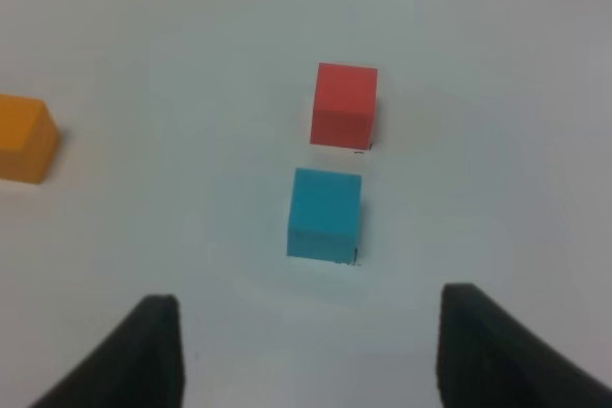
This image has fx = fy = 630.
How distant is the orange cube near (9, 136) from the gripper fingertips in m? Answer in JSON.
Answer:
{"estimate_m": 0.325}
How much left-right adjustment before the fingers are lined up with the blue block near (324, 219) in m? Answer in JSON. Positive means right.
Answer:
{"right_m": 0.028}
Where does the red block near (345, 98) sit, left or right, with respect to the gripper? Answer in JSON.
Answer:
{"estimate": "right"}
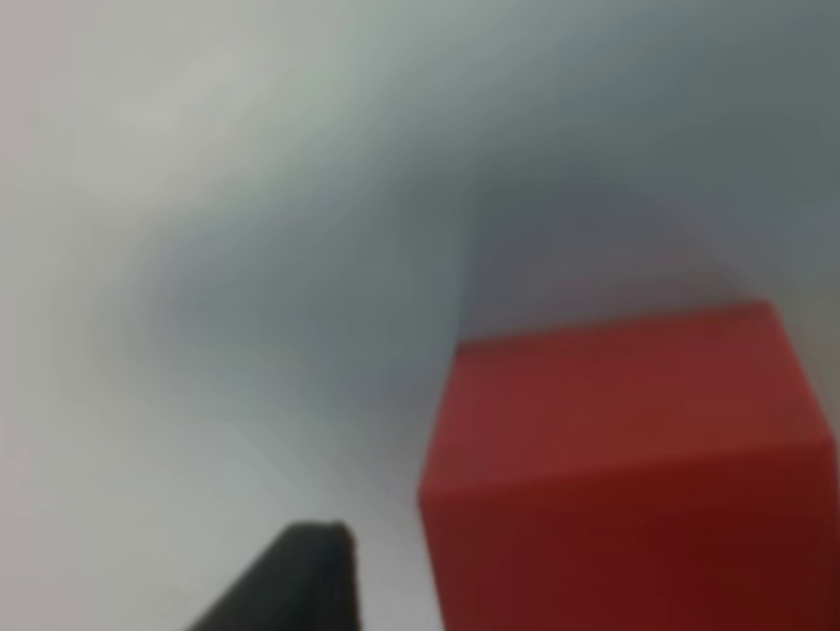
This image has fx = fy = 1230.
How distant is the red block near (634, 528) from the gripper fingertips in m? Answer in JSON.
Answer:
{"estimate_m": 0.006}
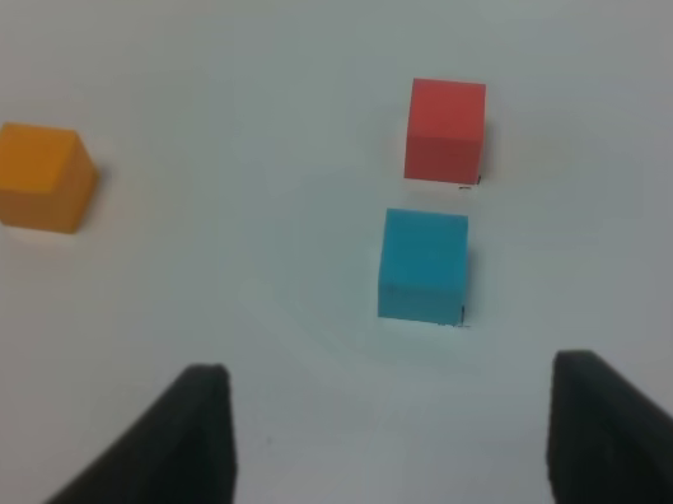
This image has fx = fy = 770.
How distant is the red block near (445, 125) from the gripper fingertips in m? Answer in JSON.
Answer:
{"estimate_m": 0.304}
